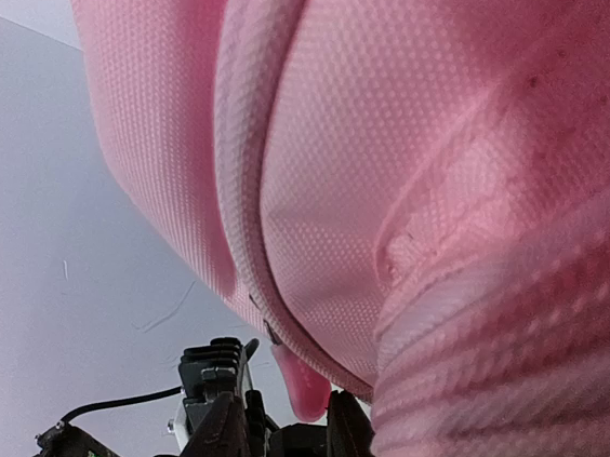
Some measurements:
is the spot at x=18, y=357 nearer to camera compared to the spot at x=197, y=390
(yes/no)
No
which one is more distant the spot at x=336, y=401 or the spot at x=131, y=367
spot at x=131, y=367
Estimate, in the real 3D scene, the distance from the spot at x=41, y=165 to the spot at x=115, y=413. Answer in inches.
16.5
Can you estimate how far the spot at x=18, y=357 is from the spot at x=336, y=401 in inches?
22.4
